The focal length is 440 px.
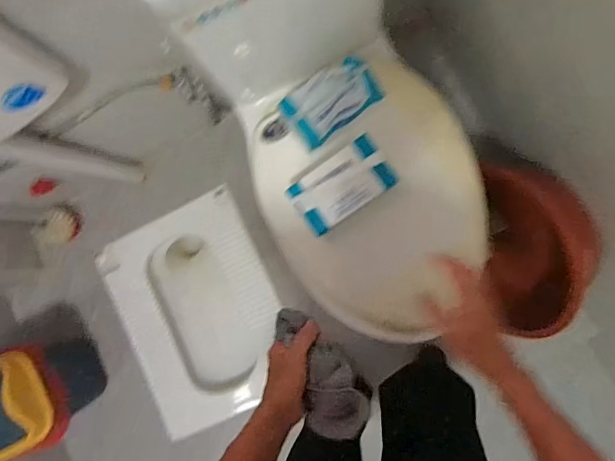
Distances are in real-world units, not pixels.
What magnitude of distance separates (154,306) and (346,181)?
82.3cm

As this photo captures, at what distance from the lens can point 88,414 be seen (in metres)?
1.159

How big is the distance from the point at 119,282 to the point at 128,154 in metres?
0.377

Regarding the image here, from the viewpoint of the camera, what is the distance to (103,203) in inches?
47.07

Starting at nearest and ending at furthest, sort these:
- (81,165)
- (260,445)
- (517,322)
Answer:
1. (260,445)
2. (517,322)
3. (81,165)

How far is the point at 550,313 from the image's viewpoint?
0.872m

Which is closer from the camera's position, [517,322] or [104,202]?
[517,322]

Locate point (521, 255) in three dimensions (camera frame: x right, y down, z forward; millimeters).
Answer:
(441, 49, 933)

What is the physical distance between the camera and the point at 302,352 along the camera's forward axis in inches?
20.40

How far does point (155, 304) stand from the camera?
1.255 meters

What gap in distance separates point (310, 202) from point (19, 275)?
975mm

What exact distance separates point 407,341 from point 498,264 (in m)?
0.384

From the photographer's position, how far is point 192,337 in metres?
1.237

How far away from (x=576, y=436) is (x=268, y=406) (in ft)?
0.949

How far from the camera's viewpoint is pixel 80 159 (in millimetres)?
1078

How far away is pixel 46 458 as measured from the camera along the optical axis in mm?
1085

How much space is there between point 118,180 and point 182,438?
2.427 feet

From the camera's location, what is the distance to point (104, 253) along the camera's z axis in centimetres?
126.2

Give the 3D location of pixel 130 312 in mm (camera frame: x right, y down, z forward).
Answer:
(-506, 233, 1253)

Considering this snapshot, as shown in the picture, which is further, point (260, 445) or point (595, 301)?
point (595, 301)

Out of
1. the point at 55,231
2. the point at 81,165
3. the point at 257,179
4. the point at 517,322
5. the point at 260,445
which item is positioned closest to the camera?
the point at 260,445

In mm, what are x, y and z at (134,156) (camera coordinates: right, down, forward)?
(-470, -203, 1173)

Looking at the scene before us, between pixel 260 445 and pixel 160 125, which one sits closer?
pixel 260 445
